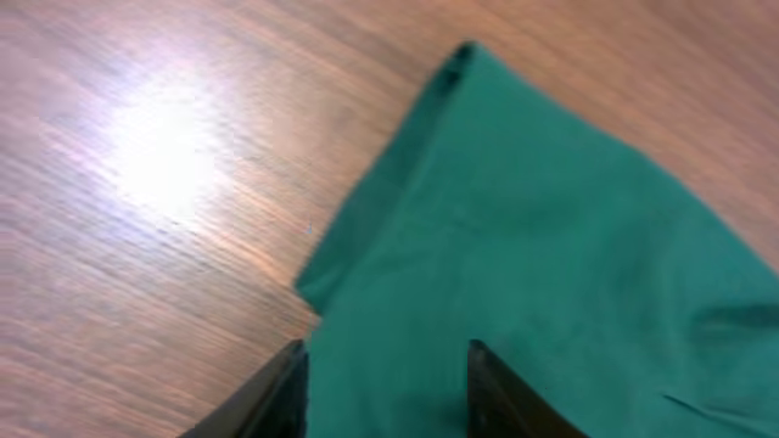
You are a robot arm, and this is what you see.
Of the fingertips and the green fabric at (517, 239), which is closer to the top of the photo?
The green fabric at (517, 239).

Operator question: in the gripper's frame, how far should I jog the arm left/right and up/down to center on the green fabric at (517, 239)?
Right by 69 millimeters, down by 30 millimeters.

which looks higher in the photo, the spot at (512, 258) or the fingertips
The spot at (512, 258).

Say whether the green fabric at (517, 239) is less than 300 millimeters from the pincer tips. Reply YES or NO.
YES.

